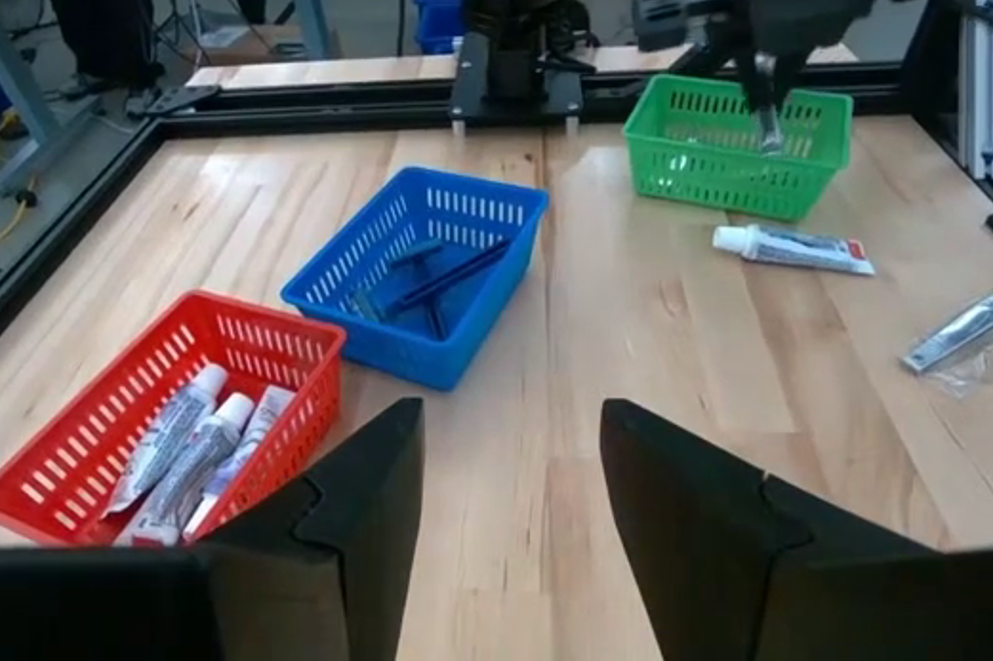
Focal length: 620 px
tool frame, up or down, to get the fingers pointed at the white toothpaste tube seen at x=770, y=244 down
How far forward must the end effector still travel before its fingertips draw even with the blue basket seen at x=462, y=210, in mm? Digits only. 341
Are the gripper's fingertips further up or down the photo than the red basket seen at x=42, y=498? up
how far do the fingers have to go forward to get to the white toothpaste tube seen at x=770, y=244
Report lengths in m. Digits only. 0.309
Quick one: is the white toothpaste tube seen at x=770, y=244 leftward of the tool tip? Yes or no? no
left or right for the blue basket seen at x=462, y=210 left
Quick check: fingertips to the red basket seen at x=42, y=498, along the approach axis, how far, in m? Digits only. 0.151
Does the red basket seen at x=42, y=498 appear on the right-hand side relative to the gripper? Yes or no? no
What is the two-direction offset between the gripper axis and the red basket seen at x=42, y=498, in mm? 212 to the left / 124 down
